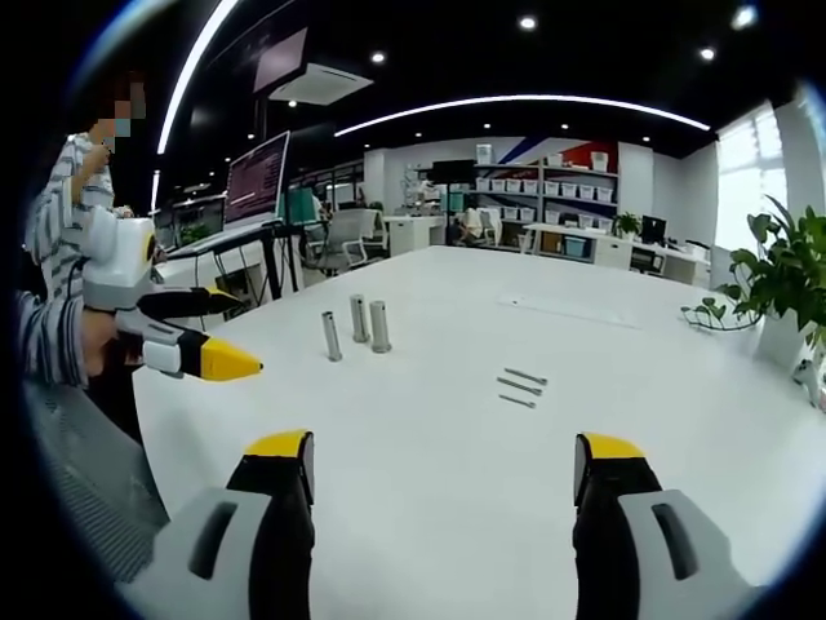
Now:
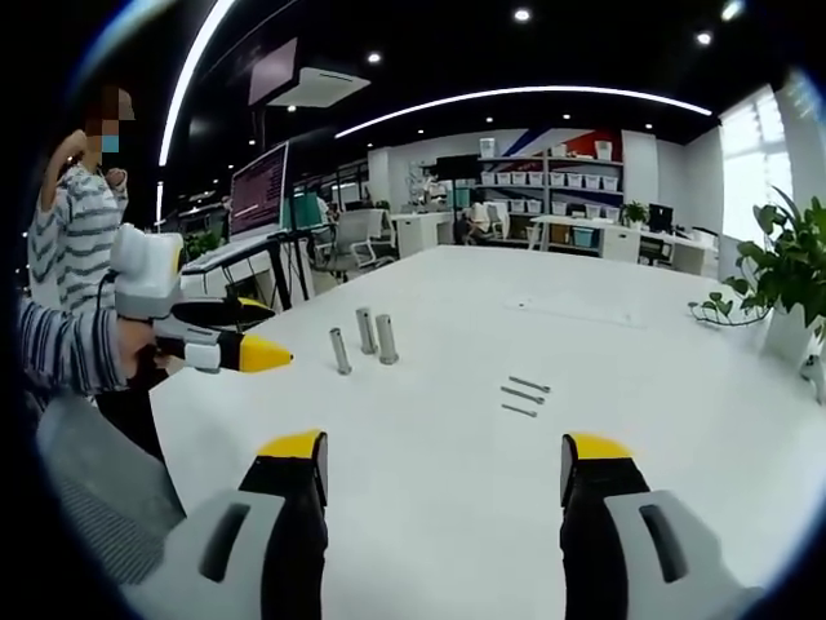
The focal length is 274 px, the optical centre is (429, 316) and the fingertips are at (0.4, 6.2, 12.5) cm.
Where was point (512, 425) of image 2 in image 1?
[509, 416]
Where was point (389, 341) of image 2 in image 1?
[382, 329]
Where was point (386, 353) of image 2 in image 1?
[379, 341]
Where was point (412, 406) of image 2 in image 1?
[405, 394]
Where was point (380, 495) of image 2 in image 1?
[371, 488]
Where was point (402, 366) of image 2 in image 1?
[395, 355]
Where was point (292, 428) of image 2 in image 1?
[279, 424]
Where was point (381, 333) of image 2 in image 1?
[374, 321]
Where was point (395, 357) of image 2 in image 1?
[388, 346]
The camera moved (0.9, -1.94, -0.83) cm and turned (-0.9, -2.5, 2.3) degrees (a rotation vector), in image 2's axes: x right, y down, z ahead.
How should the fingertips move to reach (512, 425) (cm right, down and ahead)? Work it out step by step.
Match in image 1: (509, 416)
Lens distortion: too large to triangulate
Depth: about 24.4 cm
Right of the camera: about 8.1 cm
Down from the camera: about 10.6 cm
Offset = (right, down, depth) - fingertips = (8.1, 10.6, 24.4) - (0.4, 6.2, 12.5) = (7.7, 4.4, 11.9) cm
Would the fingertips close on that exact spot? no
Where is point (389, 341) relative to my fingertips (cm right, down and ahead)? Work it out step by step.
Match in image 1: (382, 329)
Lens distortion: small
Without the rotation = (382, 329) rotated by (0.9, 2.5, -2.3) degrees = (395, 326)
Shift in y = 326 - 341 = -15 px
Pixels from centre = 326 - 316 = 10 px
Depth = (focal length * move down - pixels from centre * move ahead) / shift = (274 * (-1.94) - 10 * (-0.83)) / (-15) = (-531.56 - (-8.3)) / (-15) = -523.26 / (-15) = 34.9 cm
Right of the camera = (x - centre x) * depth / focal length = (389 - 429) * 34.9 / 274 = -5.1 cm
Down from the camera = (y - centre y) * depth / focal length = (341 - 316) * 34.9 / 274 = 3.2 cm
Offset = (right, down, depth) - fingertips = (-5.1, 3.2, 34.9) - (0.4, 6.2, 12.5) = (-5.5, -3.0, 22.4) cm
Would the fingertips close on that exact spot? no
